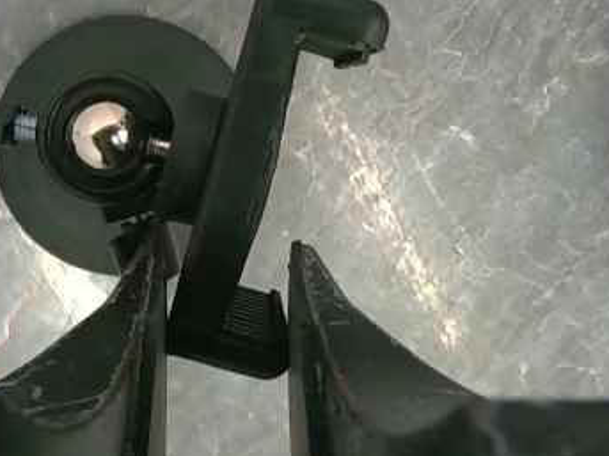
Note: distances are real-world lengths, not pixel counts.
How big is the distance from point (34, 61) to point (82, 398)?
0.25 metres

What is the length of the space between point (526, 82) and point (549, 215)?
0.228 ft

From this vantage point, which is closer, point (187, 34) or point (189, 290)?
point (189, 290)

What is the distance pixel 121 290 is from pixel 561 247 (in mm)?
307

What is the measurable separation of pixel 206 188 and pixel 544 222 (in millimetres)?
279

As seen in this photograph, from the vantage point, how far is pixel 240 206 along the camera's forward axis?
12.5 centimetres

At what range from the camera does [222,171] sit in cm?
12.3

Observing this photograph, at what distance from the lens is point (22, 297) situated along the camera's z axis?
31.2 centimetres

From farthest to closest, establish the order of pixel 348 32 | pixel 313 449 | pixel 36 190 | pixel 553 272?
pixel 553 272, pixel 36 190, pixel 348 32, pixel 313 449

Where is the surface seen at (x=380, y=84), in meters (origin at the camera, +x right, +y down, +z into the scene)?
(0.036, -0.069, 0.333)

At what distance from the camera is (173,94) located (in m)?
0.29

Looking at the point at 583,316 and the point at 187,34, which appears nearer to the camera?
the point at 187,34

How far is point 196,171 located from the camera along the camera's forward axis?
13.1cm

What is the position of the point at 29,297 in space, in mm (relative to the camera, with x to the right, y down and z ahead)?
(-126, 32, 313)

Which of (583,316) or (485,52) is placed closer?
(485,52)

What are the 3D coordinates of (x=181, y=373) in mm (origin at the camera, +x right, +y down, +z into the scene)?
(-59, 70, 338)

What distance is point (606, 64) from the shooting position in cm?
35.9

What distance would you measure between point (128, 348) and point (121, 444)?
0.02 m

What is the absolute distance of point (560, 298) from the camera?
14.88 inches

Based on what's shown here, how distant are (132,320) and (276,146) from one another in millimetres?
42

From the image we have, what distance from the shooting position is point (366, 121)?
1.099 feet

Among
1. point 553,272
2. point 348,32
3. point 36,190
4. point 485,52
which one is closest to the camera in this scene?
point 348,32

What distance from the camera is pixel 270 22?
0.12 meters
